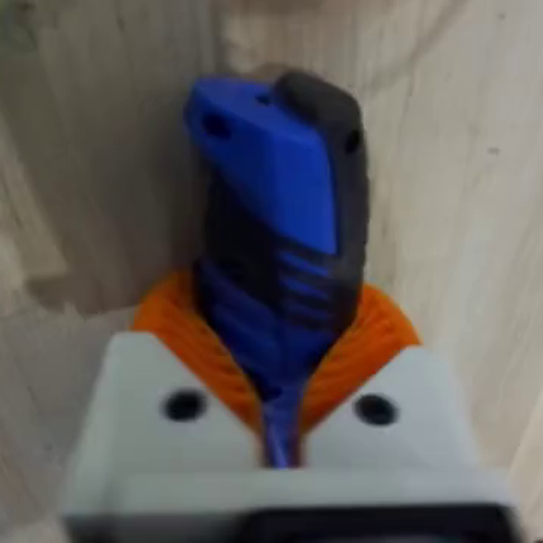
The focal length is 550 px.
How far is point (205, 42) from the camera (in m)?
0.144
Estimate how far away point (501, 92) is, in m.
0.185
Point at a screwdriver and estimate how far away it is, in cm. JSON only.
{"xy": [278, 257], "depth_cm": 15.2}
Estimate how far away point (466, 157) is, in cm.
19.8
